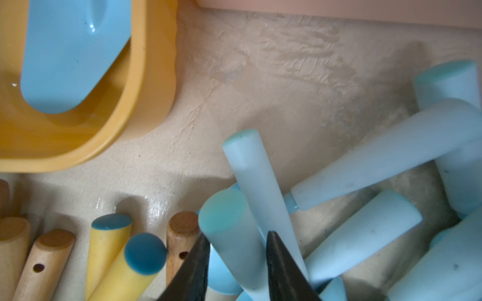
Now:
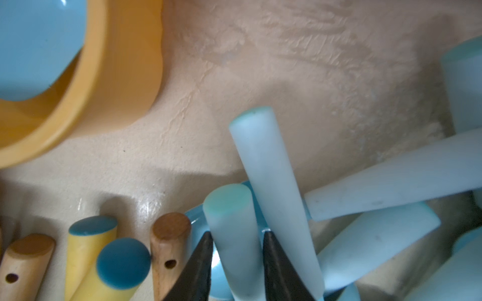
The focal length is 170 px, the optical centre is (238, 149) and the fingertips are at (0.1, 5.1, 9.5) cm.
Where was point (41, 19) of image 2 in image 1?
[77, 43]
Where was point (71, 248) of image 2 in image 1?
[93, 241]
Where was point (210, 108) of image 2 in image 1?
[215, 120]
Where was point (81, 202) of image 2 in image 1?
[100, 201]
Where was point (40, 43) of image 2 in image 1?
[75, 63]
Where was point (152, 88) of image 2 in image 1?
[168, 103]
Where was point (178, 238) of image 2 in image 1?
[191, 233]
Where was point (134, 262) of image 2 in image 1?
[154, 252]
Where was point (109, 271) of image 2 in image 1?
[134, 258]
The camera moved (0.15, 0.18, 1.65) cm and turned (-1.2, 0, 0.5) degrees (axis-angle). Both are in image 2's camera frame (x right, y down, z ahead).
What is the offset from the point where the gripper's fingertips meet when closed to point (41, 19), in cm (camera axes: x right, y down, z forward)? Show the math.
In image 1: (77, 43)
Lens distortion: small
Without the rotation = (77, 43) rotated by (1.2, 0, -0.5) degrees = (74, 39)
Disparity in x = 74 - 41 = 33 px
Pixels from centre = 74 - 238 = -164 px
Depth = (focal length * move right - pixels from centre * move ahead) / disparity = (170 * 0.15 - (-164) * 1.65) / 33 = (25.5 - (-270.6)) / 33 = 296.1 / 33 = 9.0 cm
Right of the camera: about -10.4 cm
Down from the camera: about -6.4 cm
Offset = (right, down, depth) - fingertips = (-10.4, -6.4, 9.0) - (0.1, 5.1, 9.5) = (-10.5, -11.5, -0.5) cm
Would closing now pinch that exact spot? no
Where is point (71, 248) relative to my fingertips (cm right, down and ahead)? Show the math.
In image 1: (93, 241)
Lens distortion: small
Without the rotation = (93, 241) rotated by (1.2, 0, -0.5) degrees = (95, 238)
Disparity in x = 95 - 71 = 24 px
Pixels from centre = 95 - 238 = -143 px
Depth = (focal length * move right - pixels from centre * move ahead) / disparity = (170 * 0.15 - (-143) * 1.65) / 24 = (25.5 - (-235.95)) / 24 = 261.45 / 24 = 10.9 cm
Right of the camera: about -10.8 cm
Down from the camera: about 6.0 cm
Offset = (right, down, depth) - fingertips = (-10.8, 6.0, 10.9) - (0.1, 5.1, 9.5) = (-10.9, 0.9, 1.4) cm
Would closing now pinch that exact spot? no
